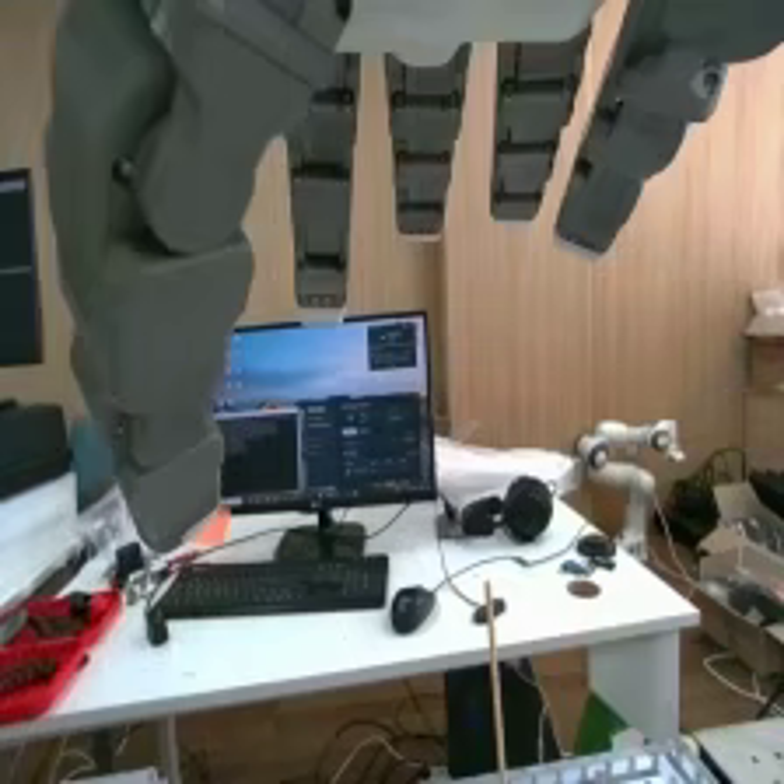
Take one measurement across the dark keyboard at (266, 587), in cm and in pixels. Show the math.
Real size ≈ 43.6 cm
Endpoints: (165, 592), (386, 583)
Apparent size = √((386 - 165)² + (592 - 583)²) = 221 px
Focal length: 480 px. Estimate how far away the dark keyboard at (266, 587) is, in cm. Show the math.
Depth = focal length × real size / apparent size = 480 × 43.6 / 221 = 94.7 cm
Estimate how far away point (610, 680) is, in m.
0.82
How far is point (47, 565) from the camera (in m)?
1.15
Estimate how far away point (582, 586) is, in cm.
88.4
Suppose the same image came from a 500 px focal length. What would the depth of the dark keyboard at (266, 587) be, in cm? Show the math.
Depth = focal length × real size / apparent size = 500 × 43.6 / 221 = 98.6 cm
